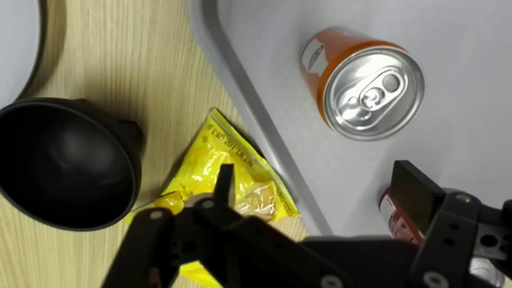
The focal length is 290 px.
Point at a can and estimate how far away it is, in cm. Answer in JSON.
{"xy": [361, 73], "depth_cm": 15.2}
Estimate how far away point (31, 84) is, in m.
0.269
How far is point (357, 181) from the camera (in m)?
0.300
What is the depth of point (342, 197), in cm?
30.9
